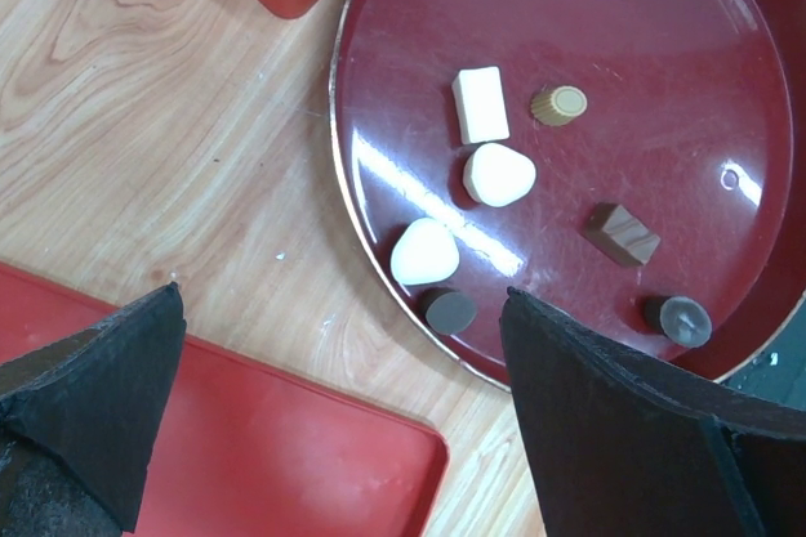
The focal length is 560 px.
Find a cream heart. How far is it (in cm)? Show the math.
Position in the image: (498, 174)
Endpoints: (467, 162), (527, 192)
Size in the image = √((527 - 467)² + (192 - 162)²) = 67 px
True size ≈ 3.4 cm
Distance from the camera = focal length × true size / size in the image = 560 × 3.4 / 67 = 28.4 cm
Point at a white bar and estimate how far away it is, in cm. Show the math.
Position in the image: (480, 103)
Endpoints: (474, 69), (485, 141)
Size in the image = √((485 - 474)² + (141 - 69)²) = 73 px
True size ≈ 3.6 cm
Distance from the camera = focal length × true size / size in the image = 560 × 3.6 / 73 = 27.6 cm
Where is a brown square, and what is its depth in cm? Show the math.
Position in the image: (620, 235)
Endpoints: (593, 214), (649, 259)
Size in the image = √((649 - 593)² + (259 - 214)²) = 72 px
True size ≈ 3.7 cm
Distance from the camera = focal length × true size / size in the image = 560 × 3.7 / 72 = 28.8 cm
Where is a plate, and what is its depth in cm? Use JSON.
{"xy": [615, 22], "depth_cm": 31.2}
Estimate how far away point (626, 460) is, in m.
0.08
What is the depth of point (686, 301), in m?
0.29
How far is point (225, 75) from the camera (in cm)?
26.9
